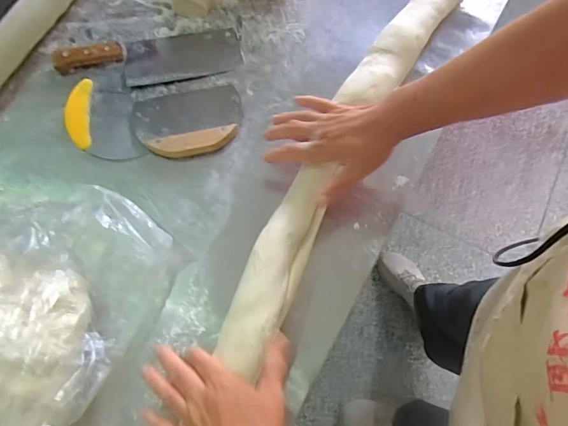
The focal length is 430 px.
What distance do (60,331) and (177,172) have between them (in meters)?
0.244

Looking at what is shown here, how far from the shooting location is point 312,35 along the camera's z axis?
68.0cm

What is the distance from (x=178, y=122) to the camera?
0.618 meters

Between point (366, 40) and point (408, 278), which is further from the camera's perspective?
point (408, 278)

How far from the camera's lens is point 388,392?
1.192m

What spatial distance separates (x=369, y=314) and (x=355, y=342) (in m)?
0.092

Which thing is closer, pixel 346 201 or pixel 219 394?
pixel 219 394

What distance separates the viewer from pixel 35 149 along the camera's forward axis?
0.620 meters

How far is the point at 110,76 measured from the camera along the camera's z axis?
64.6 centimetres

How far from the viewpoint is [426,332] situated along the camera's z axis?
106.6cm

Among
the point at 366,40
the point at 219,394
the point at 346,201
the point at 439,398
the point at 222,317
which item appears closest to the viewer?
the point at 219,394

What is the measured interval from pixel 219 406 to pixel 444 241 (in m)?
1.132

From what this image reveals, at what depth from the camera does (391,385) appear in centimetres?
120.4

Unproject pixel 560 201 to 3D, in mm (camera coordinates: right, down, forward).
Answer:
(927, -39, 1440)

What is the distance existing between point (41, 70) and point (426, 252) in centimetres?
112.4

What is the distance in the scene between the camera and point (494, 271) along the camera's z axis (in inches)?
52.15

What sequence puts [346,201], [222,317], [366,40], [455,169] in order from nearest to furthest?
1. [222,317]
2. [346,201]
3. [366,40]
4. [455,169]

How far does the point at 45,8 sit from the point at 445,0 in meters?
0.615

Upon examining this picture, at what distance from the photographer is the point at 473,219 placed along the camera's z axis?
1407mm

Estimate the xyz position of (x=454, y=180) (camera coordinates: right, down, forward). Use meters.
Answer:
(0.560, -0.106, 1.413)

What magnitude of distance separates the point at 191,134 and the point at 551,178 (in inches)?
52.70

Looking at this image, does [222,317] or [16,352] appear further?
[222,317]

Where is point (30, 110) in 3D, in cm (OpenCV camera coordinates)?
(-37.6, -15.2, 63.8)
